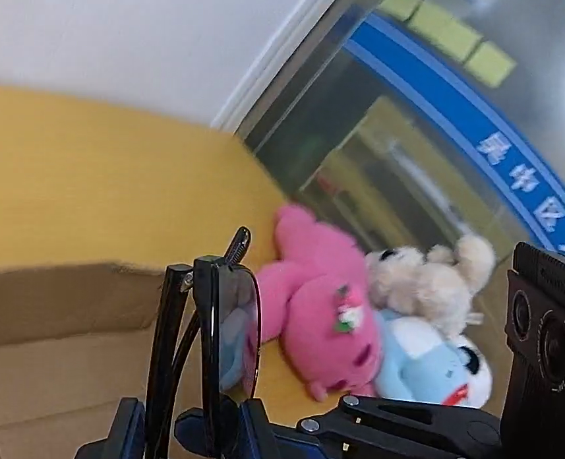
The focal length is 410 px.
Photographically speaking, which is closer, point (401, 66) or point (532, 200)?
point (532, 200)

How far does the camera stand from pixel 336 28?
0.850 m

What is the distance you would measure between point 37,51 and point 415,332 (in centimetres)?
73.0

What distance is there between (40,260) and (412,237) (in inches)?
26.72

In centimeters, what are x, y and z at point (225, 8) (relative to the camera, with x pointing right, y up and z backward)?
(-8.4, 43.2, -70.1)

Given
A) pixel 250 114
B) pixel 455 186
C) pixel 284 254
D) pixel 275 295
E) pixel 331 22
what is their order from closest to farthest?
1. pixel 275 295
2. pixel 284 254
3. pixel 455 186
4. pixel 331 22
5. pixel 250 114

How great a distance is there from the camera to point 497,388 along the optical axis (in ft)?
2.161

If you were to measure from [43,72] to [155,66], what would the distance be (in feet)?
0.711

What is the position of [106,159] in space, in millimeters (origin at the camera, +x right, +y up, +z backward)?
(-251, 109, -549)

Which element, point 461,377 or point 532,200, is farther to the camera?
point 532,200

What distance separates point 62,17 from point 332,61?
1.957 feet

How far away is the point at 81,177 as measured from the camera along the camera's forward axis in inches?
19.02

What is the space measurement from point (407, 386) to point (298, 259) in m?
0.235

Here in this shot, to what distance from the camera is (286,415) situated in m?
0.420

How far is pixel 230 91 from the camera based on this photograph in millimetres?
880

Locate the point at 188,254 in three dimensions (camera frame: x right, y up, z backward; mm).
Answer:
(-121, -31, -512)

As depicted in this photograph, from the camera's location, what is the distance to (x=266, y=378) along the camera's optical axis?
1.446 feet

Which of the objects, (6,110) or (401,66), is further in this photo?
(401,66)

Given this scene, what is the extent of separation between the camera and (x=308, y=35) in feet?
2.829

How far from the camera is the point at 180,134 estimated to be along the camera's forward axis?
776 millimetres

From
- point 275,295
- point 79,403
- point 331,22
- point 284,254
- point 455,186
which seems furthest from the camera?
point 331,22

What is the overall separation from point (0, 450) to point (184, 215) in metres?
0.416

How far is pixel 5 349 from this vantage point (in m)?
0.253
